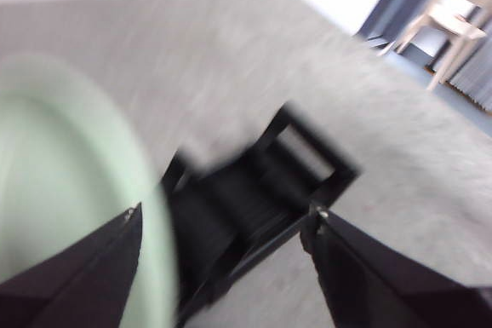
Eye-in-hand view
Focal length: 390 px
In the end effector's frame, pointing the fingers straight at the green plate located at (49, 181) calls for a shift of 0.110 m left and 0.038 m down.
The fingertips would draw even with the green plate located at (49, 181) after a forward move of 0.102 m.
